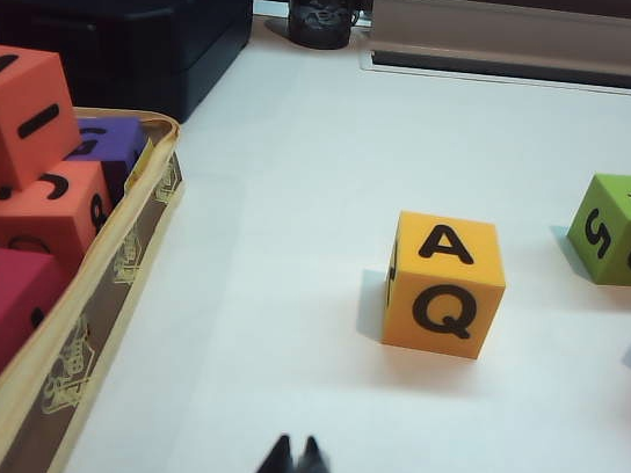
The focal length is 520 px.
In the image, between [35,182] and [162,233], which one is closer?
[35,182]

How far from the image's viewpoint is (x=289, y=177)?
0.390 metres

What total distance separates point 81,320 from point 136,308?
5.6cm

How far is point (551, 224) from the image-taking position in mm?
366

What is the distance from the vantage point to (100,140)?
0.303m

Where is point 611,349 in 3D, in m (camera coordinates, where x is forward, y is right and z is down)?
(0.274, 0.159, 0.061)

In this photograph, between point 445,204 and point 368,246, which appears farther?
point 445,204

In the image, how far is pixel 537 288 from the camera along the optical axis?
12.18 inches

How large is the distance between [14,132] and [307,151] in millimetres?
219

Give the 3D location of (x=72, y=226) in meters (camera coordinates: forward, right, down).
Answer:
(0.252, -0.112, -0.004)

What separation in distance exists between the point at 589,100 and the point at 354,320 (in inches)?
17.27

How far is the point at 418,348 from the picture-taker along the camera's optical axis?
0.870 feet

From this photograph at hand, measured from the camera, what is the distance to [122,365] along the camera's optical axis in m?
0.248

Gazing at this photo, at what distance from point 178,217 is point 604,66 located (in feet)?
1.928

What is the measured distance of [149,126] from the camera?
0.339 metres

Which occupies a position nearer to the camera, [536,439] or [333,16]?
[536,439]

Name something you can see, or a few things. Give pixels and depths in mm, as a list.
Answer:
- cream-trimmed open case (82, 349): 229 mm

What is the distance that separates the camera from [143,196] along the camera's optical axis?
0.912 ft
